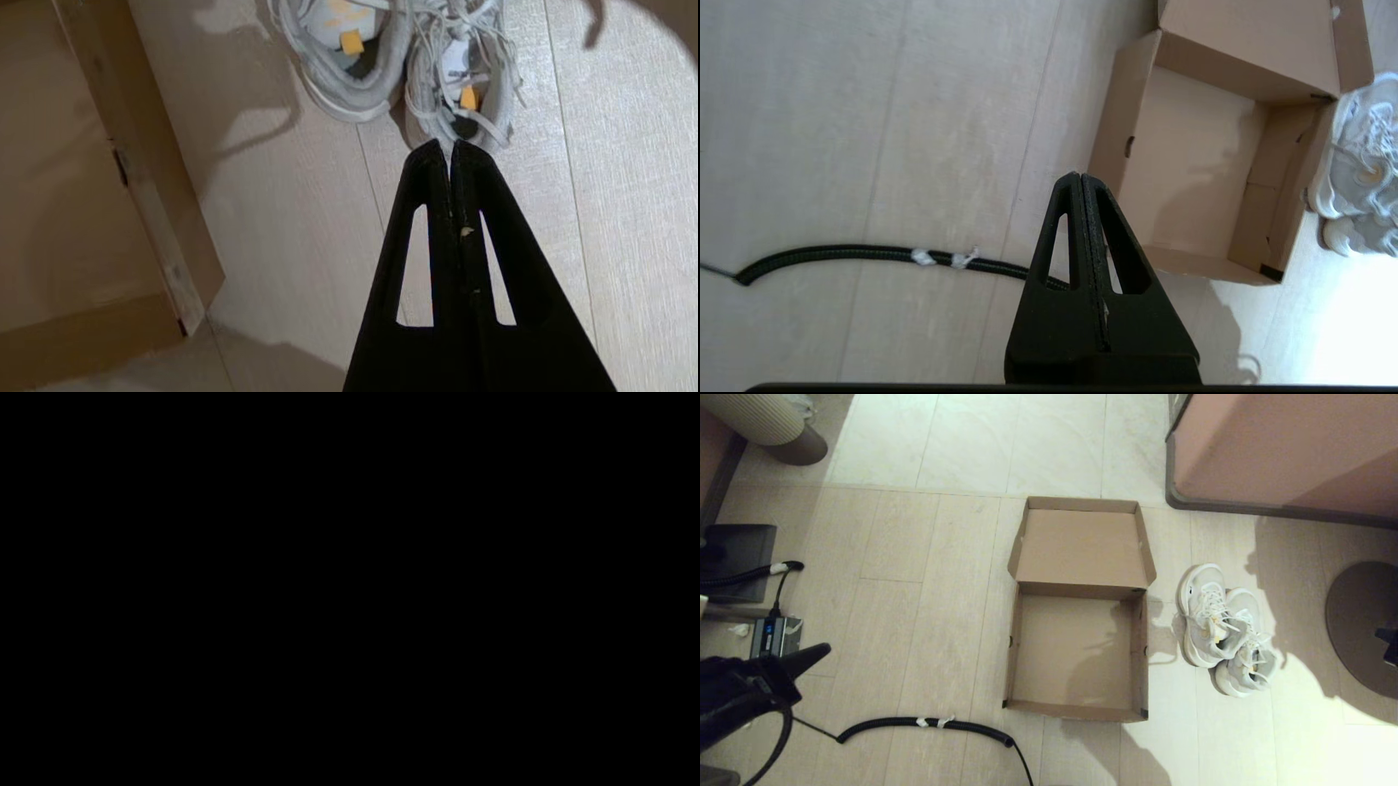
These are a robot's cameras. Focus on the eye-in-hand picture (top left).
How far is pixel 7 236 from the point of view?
0.582 metres

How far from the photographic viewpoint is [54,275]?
0.595 m

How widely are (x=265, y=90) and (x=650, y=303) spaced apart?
51.0 cm

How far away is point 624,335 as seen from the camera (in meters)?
0.643

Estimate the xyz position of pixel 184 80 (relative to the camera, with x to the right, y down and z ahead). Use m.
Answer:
(-0.158, -0.113, 0.548)

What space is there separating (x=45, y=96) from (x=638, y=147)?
2.002 feet

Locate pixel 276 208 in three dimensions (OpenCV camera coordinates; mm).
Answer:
(-74, 13, 586)

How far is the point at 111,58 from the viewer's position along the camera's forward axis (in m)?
0.472

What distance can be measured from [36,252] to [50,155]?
0.341 ft

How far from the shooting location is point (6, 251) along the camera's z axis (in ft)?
1.924

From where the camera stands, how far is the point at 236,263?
603 millimetres

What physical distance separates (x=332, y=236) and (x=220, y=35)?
233 millimetres

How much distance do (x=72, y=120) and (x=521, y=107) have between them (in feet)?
1.466

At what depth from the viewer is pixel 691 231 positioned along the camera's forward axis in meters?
0.611

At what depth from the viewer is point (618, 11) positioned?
539mm

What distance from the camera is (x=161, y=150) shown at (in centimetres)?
52.5

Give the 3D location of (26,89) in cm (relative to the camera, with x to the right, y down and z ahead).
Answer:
(-30.1, -10.1, 54.1)

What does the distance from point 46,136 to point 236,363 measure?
0.307 m
